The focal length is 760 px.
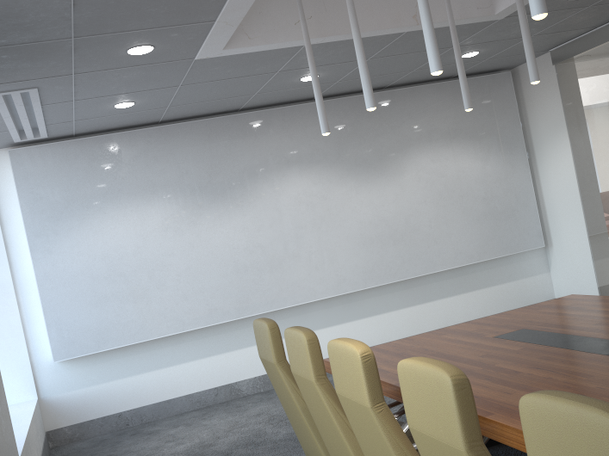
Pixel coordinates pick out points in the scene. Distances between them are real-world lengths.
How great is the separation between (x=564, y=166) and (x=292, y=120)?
3646 millimetres

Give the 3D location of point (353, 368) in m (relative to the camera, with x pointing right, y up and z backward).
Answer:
(0.21, -0.60, -3.24)

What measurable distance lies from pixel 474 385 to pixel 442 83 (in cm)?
676

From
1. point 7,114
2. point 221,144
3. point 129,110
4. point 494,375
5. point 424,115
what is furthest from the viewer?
point 424,115

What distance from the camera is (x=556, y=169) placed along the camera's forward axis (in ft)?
33.6

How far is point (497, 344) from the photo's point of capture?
16.7 ft

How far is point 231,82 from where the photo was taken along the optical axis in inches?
305

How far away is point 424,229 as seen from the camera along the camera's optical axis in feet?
33.0

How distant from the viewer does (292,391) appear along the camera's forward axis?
4654 mm

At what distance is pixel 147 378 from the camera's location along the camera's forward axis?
9141mm

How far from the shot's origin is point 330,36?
6634 mm

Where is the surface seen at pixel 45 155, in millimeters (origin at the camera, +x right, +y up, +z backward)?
(-2956, 829, -8750)

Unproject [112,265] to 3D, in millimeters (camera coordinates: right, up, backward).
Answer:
(-2235, -437, -8893)

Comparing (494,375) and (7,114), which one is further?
(7,114)

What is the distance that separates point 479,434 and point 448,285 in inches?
317

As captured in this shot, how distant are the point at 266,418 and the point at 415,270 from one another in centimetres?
304

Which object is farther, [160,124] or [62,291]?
[160,124]

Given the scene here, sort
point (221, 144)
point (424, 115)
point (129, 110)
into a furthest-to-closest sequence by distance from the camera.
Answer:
point (424, 115) > point (221, 144) > point (129, 110)

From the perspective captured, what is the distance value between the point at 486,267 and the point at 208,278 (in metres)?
3.89

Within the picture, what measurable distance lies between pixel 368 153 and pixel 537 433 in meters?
8.09

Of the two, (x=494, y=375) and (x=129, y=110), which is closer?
(x=494, y=375)

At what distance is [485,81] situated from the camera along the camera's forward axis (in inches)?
411

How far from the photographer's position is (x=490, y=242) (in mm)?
10328
